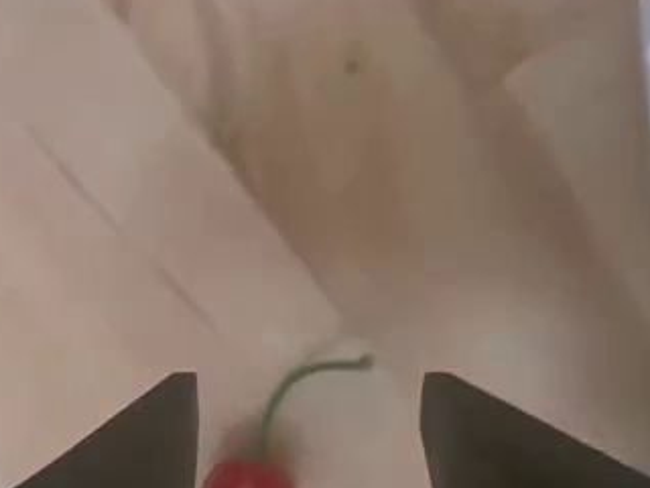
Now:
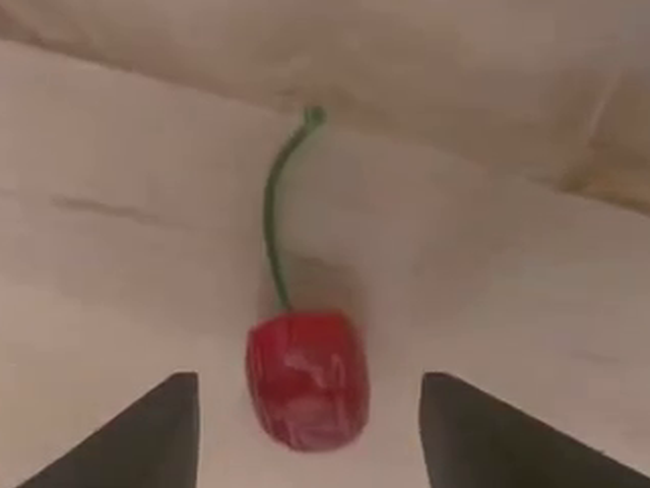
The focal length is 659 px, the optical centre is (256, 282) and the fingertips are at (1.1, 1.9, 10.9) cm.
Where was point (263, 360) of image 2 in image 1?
out of view
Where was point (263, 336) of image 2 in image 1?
[229, 471]
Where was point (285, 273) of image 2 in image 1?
[273, 423]
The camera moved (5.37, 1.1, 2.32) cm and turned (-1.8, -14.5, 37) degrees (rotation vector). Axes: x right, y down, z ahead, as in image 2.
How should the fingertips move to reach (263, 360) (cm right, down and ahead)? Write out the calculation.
In image 1: out of view, so can't triangulate
Estimated depth ≈ 12.0 cm
Right of the camera = (x - centre x) * depth / focal length = (263 - 256) * 12.0 / 659 = 0.1 cm
Down from the camera = (y - centre y) * depth / focal length = (360 - 282) * 12.0 / 659 = 1.4 cm
From the fingertips = (right, down, depth) - fingertips = (0.1, 1.4, 12.0) - (1.1, 1.9, 10.9) = (-1.0, -0.5, 1.1) cm
Between the fingers? maybe
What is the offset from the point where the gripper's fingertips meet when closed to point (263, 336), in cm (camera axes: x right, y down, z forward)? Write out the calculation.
In image 1: (229, 471)
Lens distortion: small
Corrected for the turn = (229, 471) rotated by (1.8, 14.5, -37) degrees = (505, 382)
Shift in x = 505 - 263 = 242 px
Pixels from centre = 505 - 256 = 249 px
Depth = (focal length * move right - pixels from centre * move ahead) / shift = (659 * 5.37 - 249 * 2.32) / 242 = (3538.83 - 577.68) / 242 = 2961.15 / 242 = 12.2 cm
Right of the camera = (x - centre x) * depth / focal length = (263 - 256) * 12.2 / 659 = 0.1 cm
Down from the camera = (y - centre y) * depth / focal length = (336 - 282) * 12.2 / 659 = 1.0 cm
From the fingertips = (right, down, depth) - fingertips = (0.1, 1.0, 12.2) - (1.1, 1.9, 10.9) = (-1.0, -0.9, 1.3) cm
Between the fingers? no
